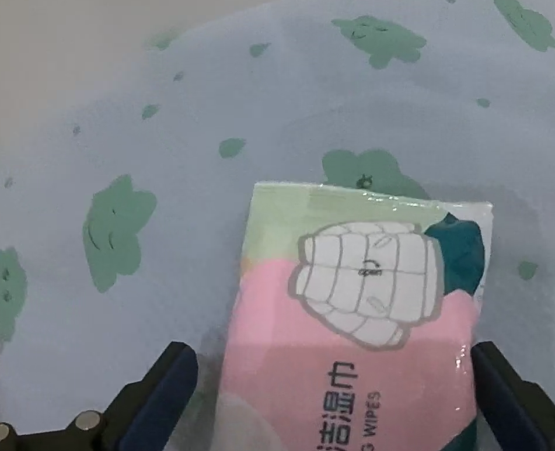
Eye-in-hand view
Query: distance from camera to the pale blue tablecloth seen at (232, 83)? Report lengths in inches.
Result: 7.5 in
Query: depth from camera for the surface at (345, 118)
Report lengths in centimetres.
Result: 16.1 cm
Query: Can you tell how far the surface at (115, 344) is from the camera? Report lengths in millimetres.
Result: 131 mm
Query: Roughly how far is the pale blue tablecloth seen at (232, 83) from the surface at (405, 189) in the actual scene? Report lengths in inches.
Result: 4.5 in
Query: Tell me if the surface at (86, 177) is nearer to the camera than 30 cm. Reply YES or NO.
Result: YES
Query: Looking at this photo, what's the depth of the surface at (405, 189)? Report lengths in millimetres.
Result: 135 mm
